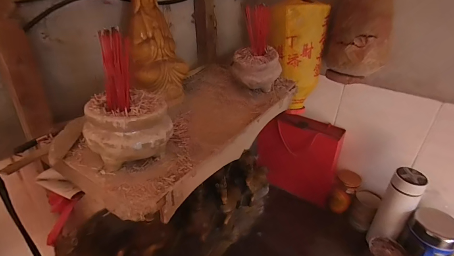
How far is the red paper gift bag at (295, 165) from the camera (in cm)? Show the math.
Opposite edges: (256, 145), (336, 168)
Actual size: about 24.1 cm
Size in pixels = sqrt((336 - 256)^2 + (168 - 145)^2) = 83 px
Focal length: about 270 px
Depth = focal length * actual size / size in pixels = 270 * 24.1 / 83 = 78.4 cm
